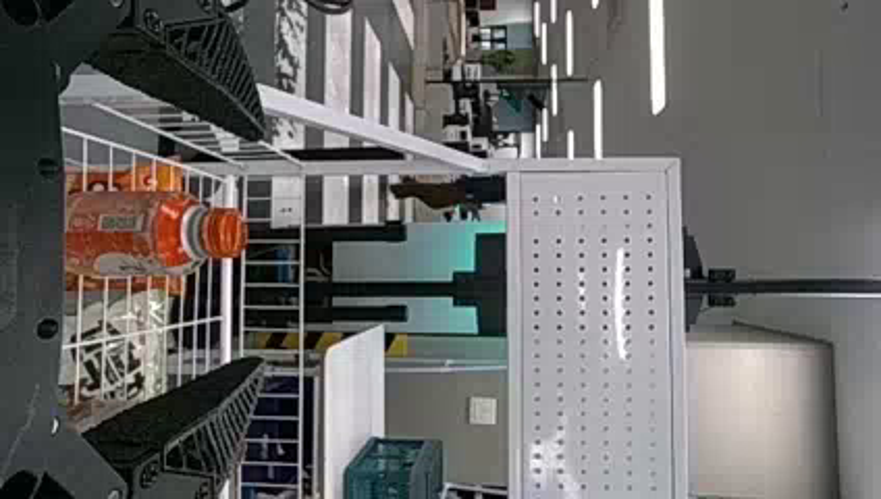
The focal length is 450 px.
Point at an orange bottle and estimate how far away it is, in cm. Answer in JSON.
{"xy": [136, 233], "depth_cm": 31.1}
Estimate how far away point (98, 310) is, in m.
0.523
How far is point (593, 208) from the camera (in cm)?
50.3
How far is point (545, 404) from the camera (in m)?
0.500
